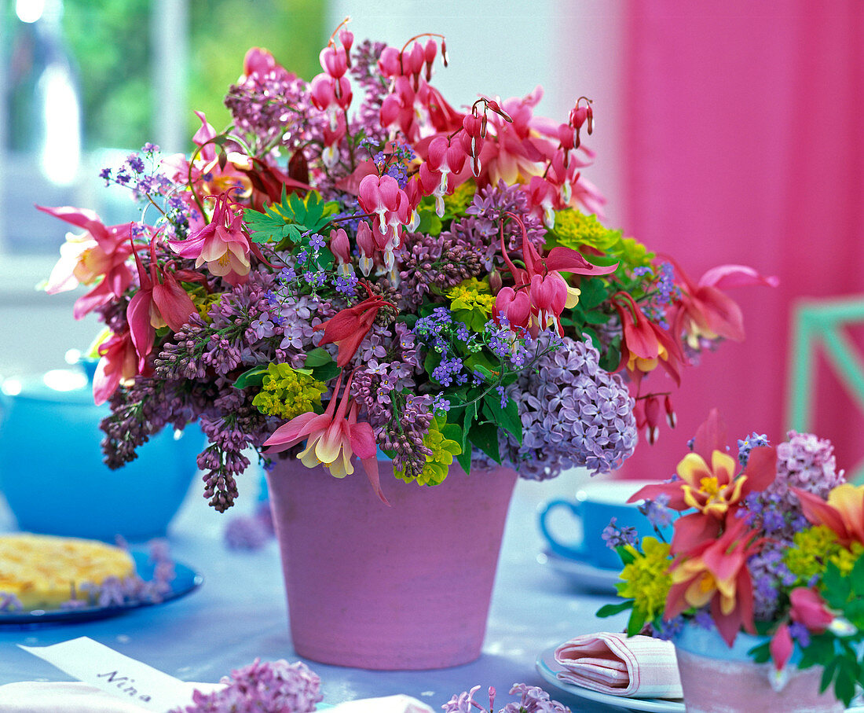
Report the longest visible dimension of the place card. (Unit: inches) No need to be exact. Number only.
4
Edge to edge, how wide is the pink flower pot seen at (x=388, y=564) (inches)? No need to be exact. Number only.
5
Measure the width of the flower bouquet seen at (x=386, y=292) from the image. (Unit: inches) No need to be exact. Number only.
15
